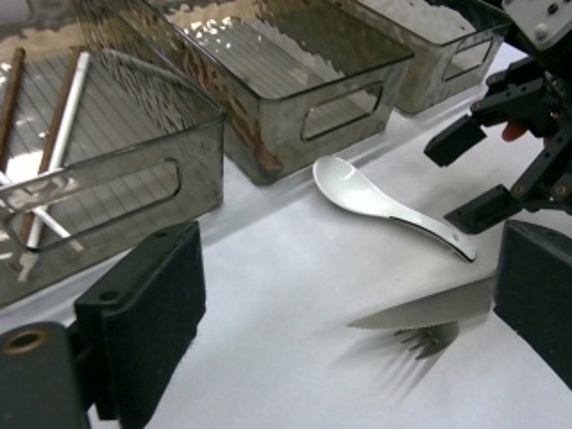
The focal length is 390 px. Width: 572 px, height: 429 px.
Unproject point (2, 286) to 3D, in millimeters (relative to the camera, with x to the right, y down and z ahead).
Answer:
(-142, 37, 207)

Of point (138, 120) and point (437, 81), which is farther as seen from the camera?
point (437, 81)

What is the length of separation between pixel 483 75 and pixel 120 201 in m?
0.41

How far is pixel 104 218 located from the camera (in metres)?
0.26

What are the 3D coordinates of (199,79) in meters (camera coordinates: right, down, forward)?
(-0.064, -0.101, 0.295)

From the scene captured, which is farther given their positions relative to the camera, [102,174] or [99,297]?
[102,174]

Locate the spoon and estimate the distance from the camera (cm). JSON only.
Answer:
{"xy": [388, 206], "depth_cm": 28.2}

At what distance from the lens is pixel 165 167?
297 millimetres

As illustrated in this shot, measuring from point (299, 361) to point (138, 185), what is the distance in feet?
0.55

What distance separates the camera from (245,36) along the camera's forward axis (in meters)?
0.45

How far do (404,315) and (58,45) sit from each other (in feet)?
1.28

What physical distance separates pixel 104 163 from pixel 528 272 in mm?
183

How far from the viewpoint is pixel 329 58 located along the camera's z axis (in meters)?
0.39

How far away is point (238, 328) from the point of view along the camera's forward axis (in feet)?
0.73

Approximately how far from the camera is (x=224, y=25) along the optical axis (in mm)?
461

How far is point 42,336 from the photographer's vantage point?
0.07m

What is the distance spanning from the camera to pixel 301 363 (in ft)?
0.70

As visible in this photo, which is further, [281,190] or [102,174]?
[281,190]
